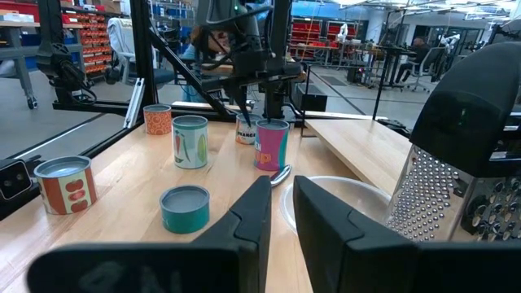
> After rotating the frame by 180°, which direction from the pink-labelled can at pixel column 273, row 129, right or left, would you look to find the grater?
Left
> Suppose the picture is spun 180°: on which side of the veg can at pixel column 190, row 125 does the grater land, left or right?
Left
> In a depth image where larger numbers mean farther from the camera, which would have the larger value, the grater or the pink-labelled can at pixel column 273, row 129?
The pink-labelled can
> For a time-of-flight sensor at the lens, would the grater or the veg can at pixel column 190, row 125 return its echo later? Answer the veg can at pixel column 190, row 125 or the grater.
The veg can
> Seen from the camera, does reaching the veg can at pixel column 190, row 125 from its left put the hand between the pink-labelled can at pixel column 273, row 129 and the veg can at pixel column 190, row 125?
No
